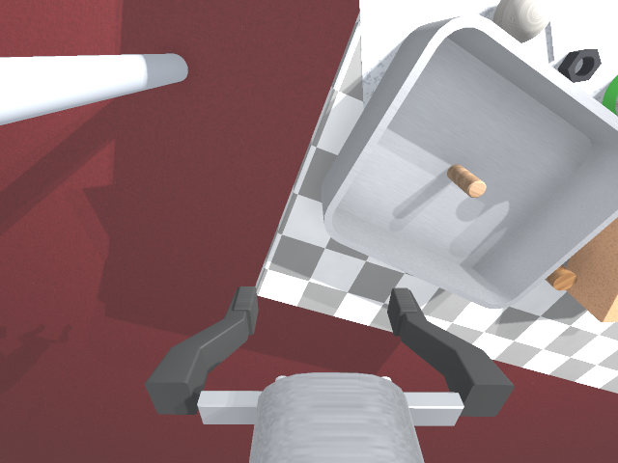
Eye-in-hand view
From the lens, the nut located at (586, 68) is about 28.8cm away.
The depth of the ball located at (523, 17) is 23.9cm.
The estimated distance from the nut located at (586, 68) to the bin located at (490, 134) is 9.4cm.
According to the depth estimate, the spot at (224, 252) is 152.2cm from the camera.
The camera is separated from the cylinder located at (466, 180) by 30.3cm.
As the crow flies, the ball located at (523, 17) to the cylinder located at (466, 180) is 13.4cm.
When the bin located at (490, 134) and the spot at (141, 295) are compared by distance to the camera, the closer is the bin located at (490, 134).
